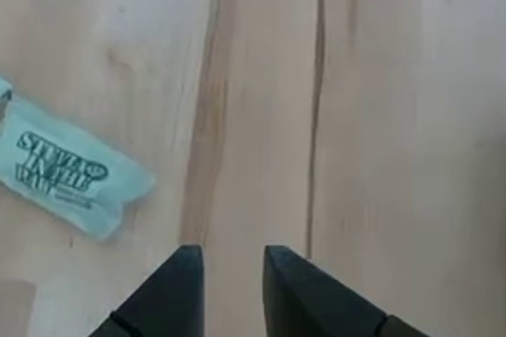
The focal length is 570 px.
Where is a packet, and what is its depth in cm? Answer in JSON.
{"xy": [61, 171], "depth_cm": 19.0}
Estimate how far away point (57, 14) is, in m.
0.218
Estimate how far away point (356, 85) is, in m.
0.217
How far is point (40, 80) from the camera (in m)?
0.208
